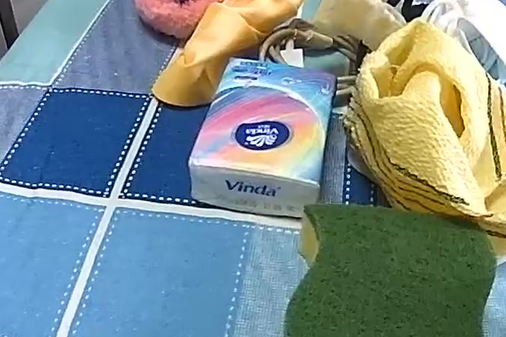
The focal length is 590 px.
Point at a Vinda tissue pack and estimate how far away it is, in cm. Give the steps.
Pixel: (261, 142)
Opposite edges: (201, 128), (324, 146)
Span in the image = √((324 - 201)² + (146 - 128)²) = 124 px
Actual span ≈ 4.5 cm
Distance from the camera = focal length · actual span / span in the image = 590 · 4.5 / 124 = 21.4 cm
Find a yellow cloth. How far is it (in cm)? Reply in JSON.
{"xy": [219, 33], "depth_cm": 24.0}
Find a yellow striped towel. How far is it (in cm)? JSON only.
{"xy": [452, 119], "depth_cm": 19.2}
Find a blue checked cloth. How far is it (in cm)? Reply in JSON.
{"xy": [64, 243], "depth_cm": 19.7}
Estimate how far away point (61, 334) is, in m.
0.175
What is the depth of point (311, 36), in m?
0.267
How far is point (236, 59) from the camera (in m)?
0.234
